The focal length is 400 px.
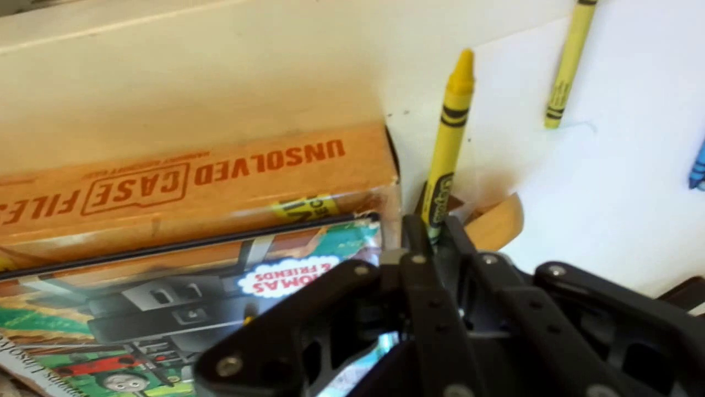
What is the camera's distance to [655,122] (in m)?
0.25

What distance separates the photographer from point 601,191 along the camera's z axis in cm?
28.4

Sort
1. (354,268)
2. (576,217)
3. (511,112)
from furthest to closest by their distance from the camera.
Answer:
(576,217), (511,112), (354,268)

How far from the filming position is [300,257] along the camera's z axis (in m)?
0.20

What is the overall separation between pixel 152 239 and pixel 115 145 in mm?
61

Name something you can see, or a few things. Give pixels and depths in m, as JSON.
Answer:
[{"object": "yellow crayon", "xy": [450, 132], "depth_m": 0.128}]

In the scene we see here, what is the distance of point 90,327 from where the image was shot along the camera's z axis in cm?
21.6

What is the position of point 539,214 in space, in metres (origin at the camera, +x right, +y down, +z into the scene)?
(0.133, 0.010, 0.293)

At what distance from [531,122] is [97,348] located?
0.926 ft

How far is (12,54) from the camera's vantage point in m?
0.18

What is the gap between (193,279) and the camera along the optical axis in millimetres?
201

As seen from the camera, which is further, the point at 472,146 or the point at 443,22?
the point at 472,146

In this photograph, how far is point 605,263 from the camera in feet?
1.13

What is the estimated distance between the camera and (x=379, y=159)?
7.66 inches

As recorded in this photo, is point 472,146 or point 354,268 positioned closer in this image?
point 354,268

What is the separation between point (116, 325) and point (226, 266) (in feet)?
0.26

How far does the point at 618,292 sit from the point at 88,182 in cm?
22.6

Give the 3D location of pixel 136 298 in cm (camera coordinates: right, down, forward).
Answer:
(-11.1, 5.0, 20.5)
